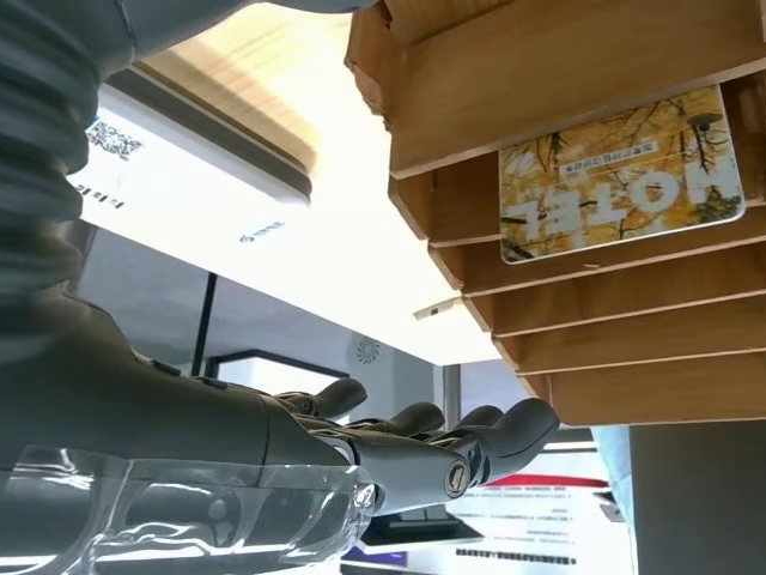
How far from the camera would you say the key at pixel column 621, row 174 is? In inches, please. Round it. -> approx. 5 in
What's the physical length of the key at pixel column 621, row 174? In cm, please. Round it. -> approx. 5 cm
